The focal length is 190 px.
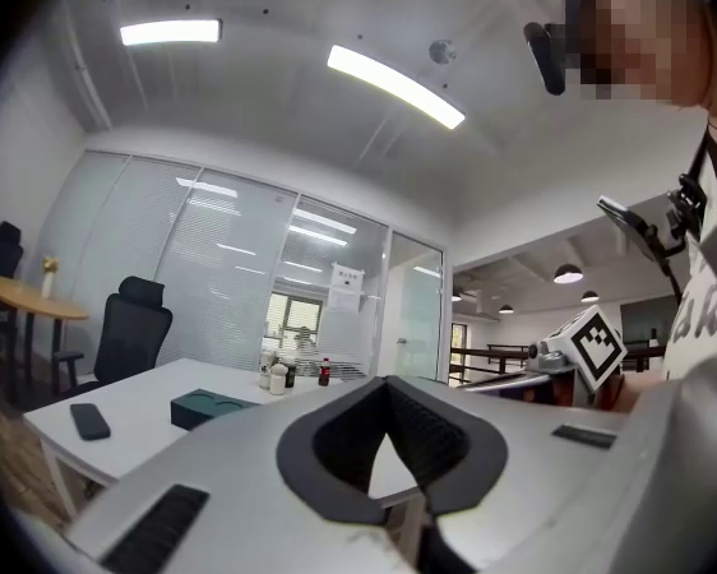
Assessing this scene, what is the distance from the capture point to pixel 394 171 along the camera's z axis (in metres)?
2.521

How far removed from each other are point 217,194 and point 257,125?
1.098m

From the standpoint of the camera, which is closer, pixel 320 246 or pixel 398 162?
pixel 320 246

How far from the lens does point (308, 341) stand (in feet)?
5.636

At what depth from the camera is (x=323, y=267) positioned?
1.884 m

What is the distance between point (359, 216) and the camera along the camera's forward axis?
213.8 cm

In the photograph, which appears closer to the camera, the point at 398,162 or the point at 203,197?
the point at 203,197

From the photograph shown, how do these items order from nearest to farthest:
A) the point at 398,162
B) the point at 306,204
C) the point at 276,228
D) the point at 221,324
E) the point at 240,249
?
the point at 221,324
the point at 240,249
the point at 276,228
the point at 306,204
the point at 398,162

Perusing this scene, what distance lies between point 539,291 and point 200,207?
7313mm

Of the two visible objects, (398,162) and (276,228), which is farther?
(398,162)

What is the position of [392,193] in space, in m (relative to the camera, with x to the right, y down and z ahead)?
(0.447, -1.278, 2.428)

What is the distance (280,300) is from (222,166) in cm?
155.7

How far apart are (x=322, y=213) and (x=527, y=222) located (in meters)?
2.276

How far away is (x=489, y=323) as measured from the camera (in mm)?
5317

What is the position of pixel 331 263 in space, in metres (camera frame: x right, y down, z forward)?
(-0.277, -0.238, 1.924)

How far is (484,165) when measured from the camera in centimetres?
226.6

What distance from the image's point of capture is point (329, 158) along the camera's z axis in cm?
213.6

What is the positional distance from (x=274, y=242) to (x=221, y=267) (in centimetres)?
52.9

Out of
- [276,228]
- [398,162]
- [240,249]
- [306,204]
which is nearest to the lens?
[240,249]

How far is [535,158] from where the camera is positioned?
1.504m

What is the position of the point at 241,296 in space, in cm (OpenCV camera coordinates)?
(-101.3, 8.4, 154.9)

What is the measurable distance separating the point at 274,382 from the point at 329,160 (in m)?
2.409

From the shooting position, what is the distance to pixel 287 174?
1892 millimetres
